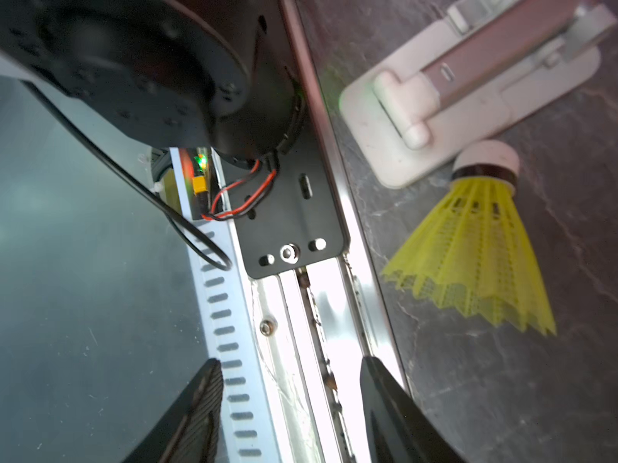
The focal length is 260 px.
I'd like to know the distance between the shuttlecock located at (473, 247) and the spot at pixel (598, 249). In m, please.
0.080m.
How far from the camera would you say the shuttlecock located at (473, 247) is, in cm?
10.6cm.
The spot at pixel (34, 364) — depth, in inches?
9.5in.
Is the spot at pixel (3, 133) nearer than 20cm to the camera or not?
No.
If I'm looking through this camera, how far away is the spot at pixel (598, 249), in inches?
5.3in.
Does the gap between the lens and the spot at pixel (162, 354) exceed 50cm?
No.
